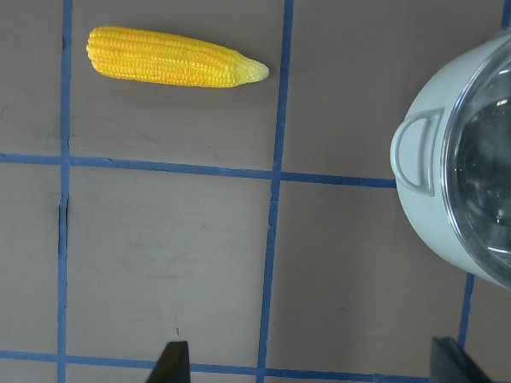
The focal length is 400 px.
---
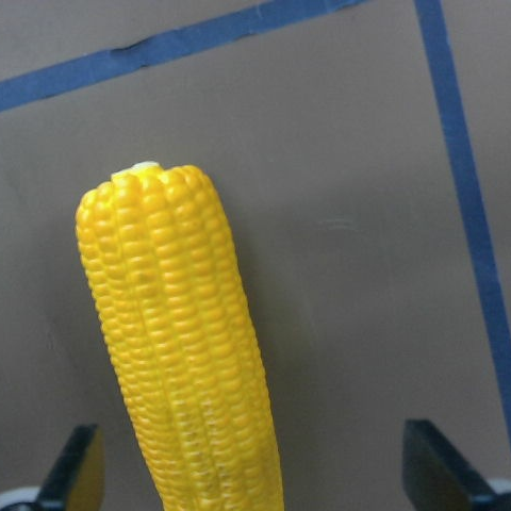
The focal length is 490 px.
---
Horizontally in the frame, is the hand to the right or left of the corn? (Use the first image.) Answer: Right.
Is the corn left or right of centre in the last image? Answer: Left.
